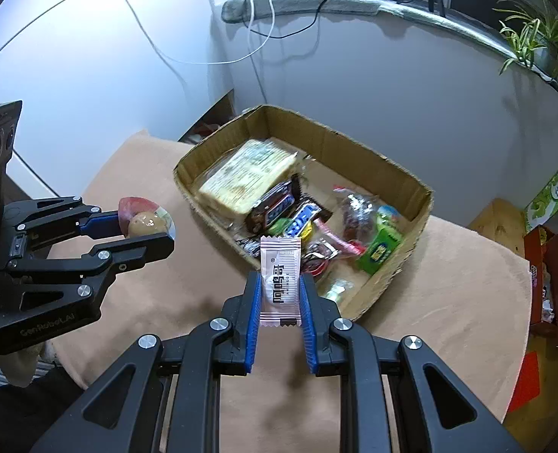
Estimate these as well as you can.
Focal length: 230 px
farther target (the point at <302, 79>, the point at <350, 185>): point at <302, 79>
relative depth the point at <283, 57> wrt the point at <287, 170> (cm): 26.4
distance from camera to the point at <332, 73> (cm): 51.4
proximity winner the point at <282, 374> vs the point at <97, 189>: point at <282, 374>
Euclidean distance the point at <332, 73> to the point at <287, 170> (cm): 44.0
